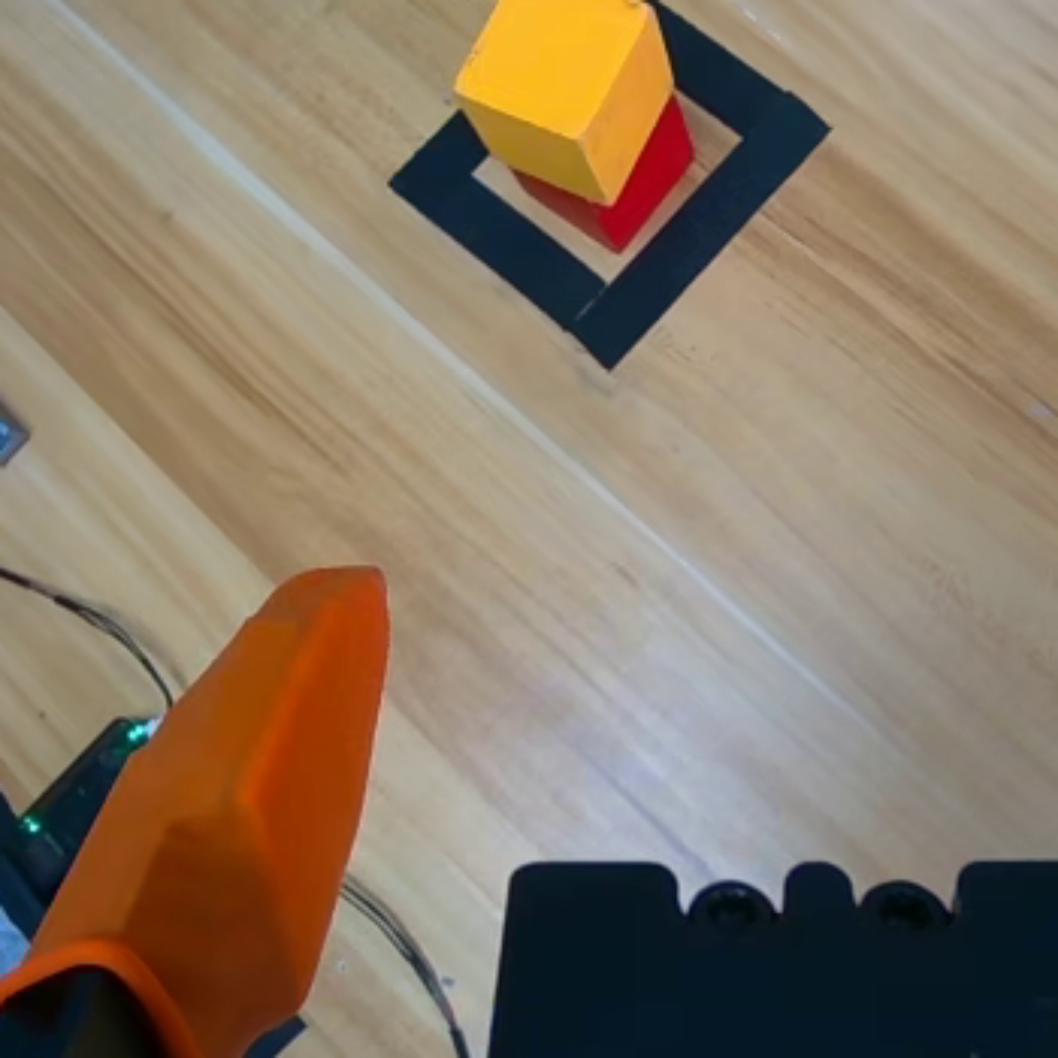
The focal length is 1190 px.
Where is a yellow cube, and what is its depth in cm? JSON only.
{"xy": [566, 83], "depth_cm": 29.7}
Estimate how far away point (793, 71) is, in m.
0.371
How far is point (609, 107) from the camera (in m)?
0.300
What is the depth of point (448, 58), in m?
0.391
